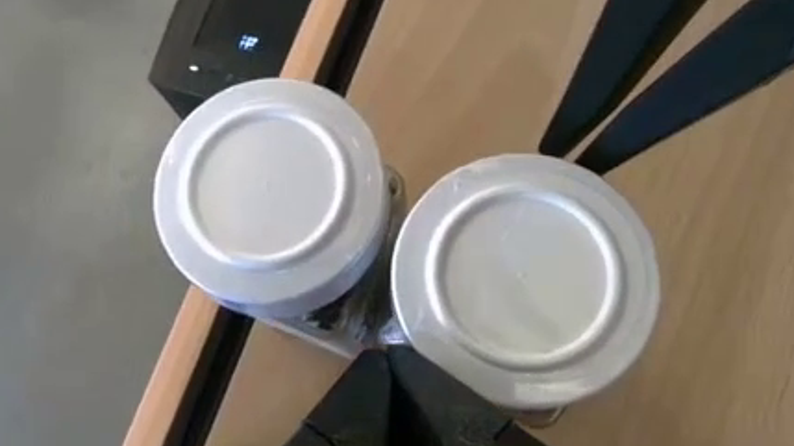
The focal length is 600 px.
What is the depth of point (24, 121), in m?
1.241
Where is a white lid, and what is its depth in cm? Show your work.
Pixel: (526, 272)
Opposite edges: (419, 203), (639, 353)
Size in pixels = sqrt((639 - 419)^2 + (353 - 203)^2) = 266 px
True size ≈ 4.3 cm
Distance from the camera = focal length * true size / size in pixels = 600 * 4.3 / 266 = 9.7 cm
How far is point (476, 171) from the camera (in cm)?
10.6
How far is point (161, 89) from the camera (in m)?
0.644
